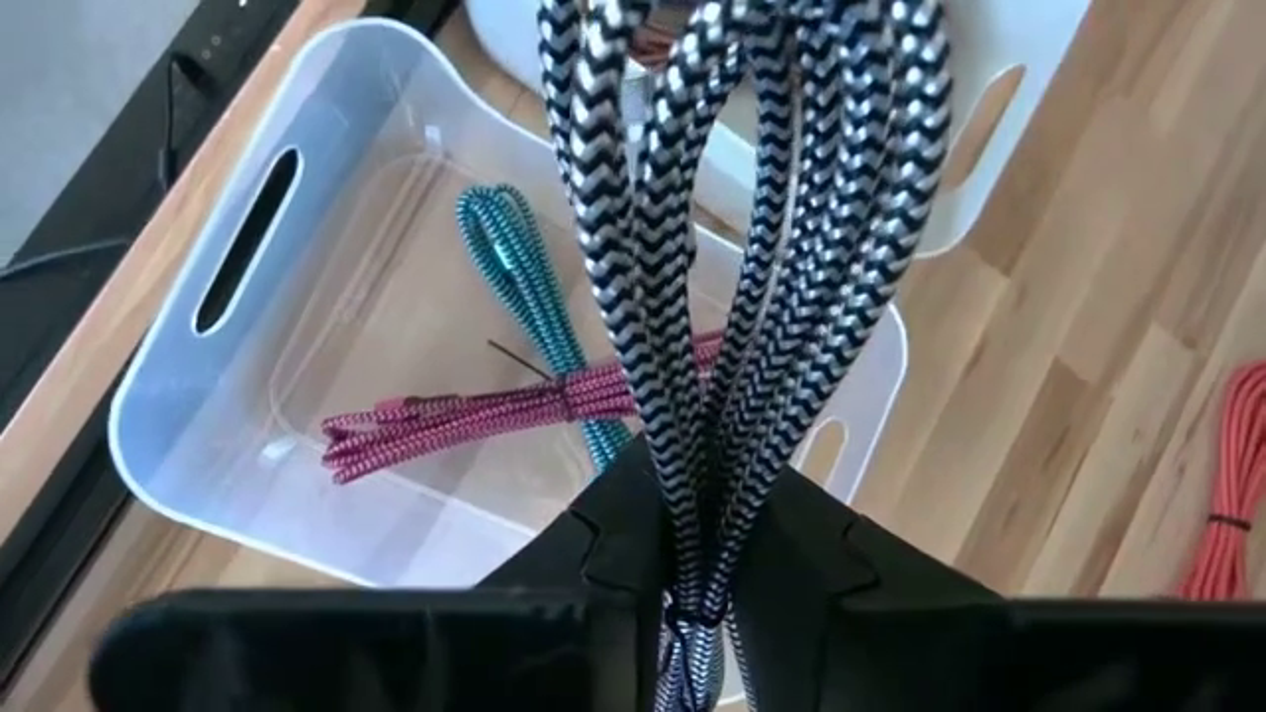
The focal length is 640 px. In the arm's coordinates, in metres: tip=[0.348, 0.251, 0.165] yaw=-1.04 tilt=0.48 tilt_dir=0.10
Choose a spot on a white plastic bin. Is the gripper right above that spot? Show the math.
White plastic bin: at (362, 319)
Where the gripper would land: (589, 442)
Error right in the picture ≈ -0.082 m
Error up in the picture ≈ 0.044 m
Picture right, in the arm's axes = (cos(yaw), sin(yaw)) = (cos(-1.04), sin(-1.04)) = (0.506, -0.862)
Picture up, in the arm's axes = (-sin(yaw), cos(yaw)) = (0.862, 0.506)
Move = error right · picture right + error up · picture up = -0.082 · (0.506, -0.862) + 0.044 · (0.862, 0.506) = (-0.004, 0.093) m
Target = tip + move = (0.348, 0.251) + (-0.004, 0.093) = (0.344, 0.344) m
Distance to move = √((-0.004)² + 0.093²) = 0.093 m
Lined up (within 0.02 m)? 0.093 ≥ 0.02, so no
